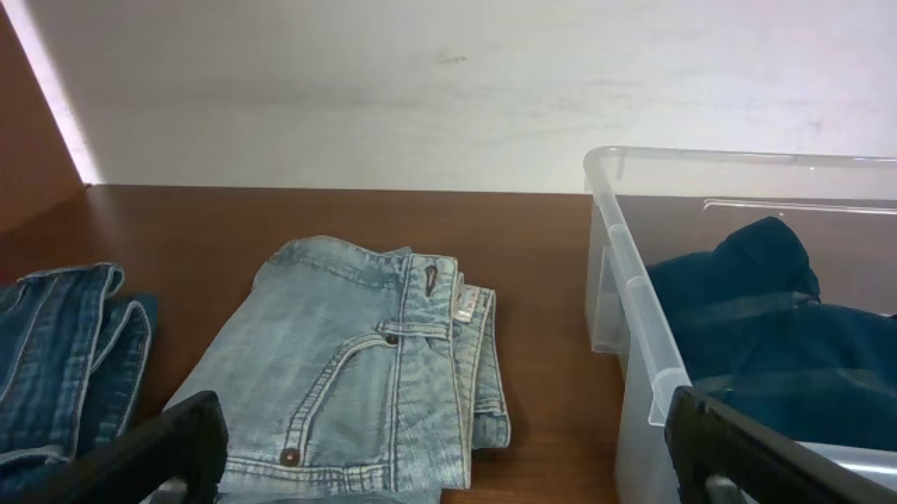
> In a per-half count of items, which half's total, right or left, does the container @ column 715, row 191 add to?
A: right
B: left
A
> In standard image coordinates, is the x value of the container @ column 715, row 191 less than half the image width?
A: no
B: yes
A
